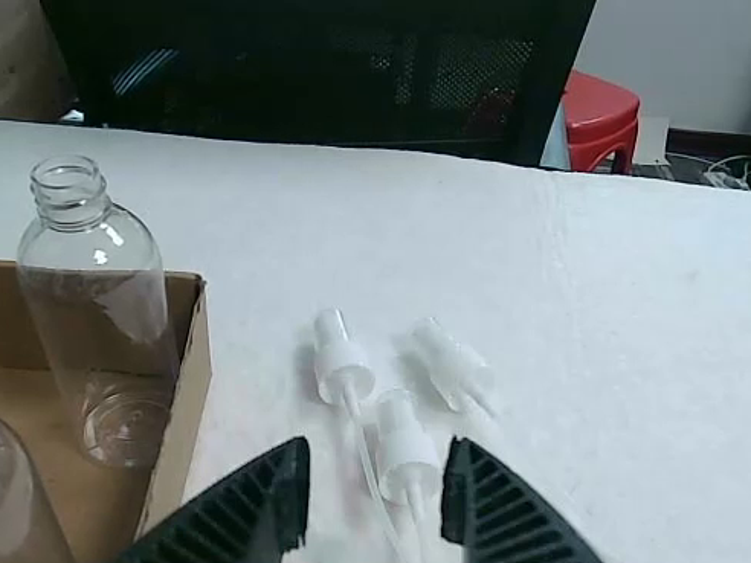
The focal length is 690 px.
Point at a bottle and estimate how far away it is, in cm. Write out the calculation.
Position in the image: (90, 267)
Opposite edges: (40, 334), (163, 289)
Apparent span = √((163 − 40)² + (334 − 289)²) = 131 px
Physical span ≈ 4.0 cm
Distance = focal length × physical span ÷ apparent span = 690 × 4.0 ÷ 131 = 21.1 cm
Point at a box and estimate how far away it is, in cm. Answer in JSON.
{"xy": [107, 507], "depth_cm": 24.8}
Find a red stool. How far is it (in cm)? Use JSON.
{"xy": [602, 107], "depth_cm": 97.4}
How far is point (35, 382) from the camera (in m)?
0.291
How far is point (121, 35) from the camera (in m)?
0.543
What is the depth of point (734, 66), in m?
1.844
